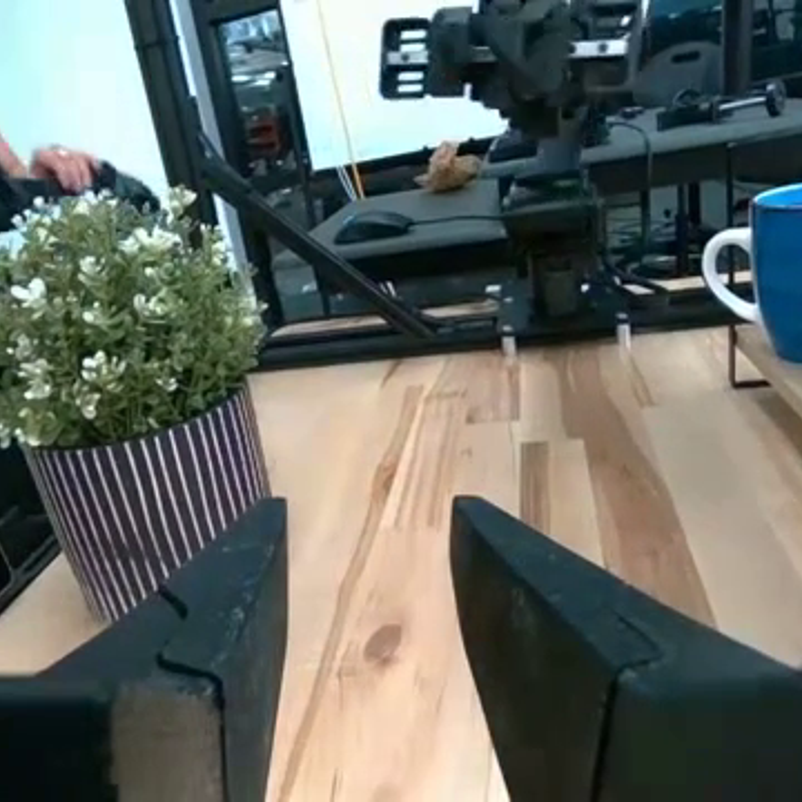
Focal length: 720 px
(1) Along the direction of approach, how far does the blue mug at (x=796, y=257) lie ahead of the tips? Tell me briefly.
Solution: Around 13.4 inches to go.
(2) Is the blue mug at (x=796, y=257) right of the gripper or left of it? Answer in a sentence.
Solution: I'd say right.
